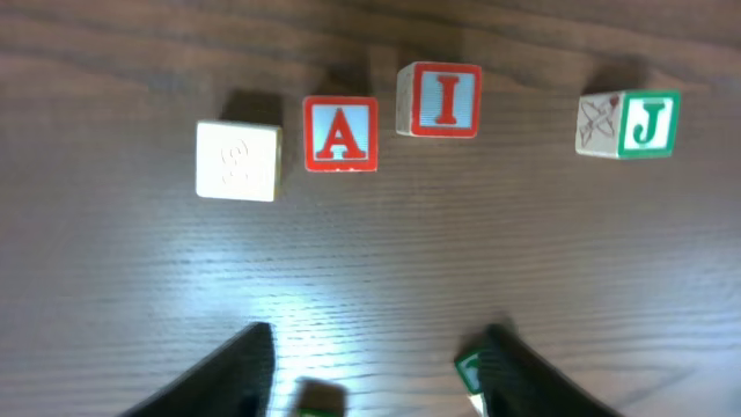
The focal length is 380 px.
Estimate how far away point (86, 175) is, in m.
0.17
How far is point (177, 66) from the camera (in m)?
0.16
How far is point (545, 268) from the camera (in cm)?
21.7
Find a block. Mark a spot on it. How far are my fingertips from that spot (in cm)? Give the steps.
Where the fingertips would meet: at (369, 342), depth ~ 9.5 cm
Block: at (438, 86), depth ~ 15.4 cm
Forward = object depth - fingertip depth = 15.4 - 9.5 = 5.9 cm
Right of the fingertips ~ 2.8 cm
Down from the fingertips ~ -8.4 cm
Distance = sqrt(forward**2 + right**2 + down**2) = sqrt(5.9**2 + 2.8**2 + (-8.4)**2) = 10.6 cm
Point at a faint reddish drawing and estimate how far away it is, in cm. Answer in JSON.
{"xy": [598, 111], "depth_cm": 18.3}
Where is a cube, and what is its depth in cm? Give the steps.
Location: (237, 146)
Opposite edges: (196, 158), (279, 163)
Size in the image = sqrt((279 - 196)**2 + (163 - 158)**2) = 83 px
Real size ~ 3.1 cm
Depth = focal length * real size / size in the image = 380 * 3.1 / 83 = 14.2 cm
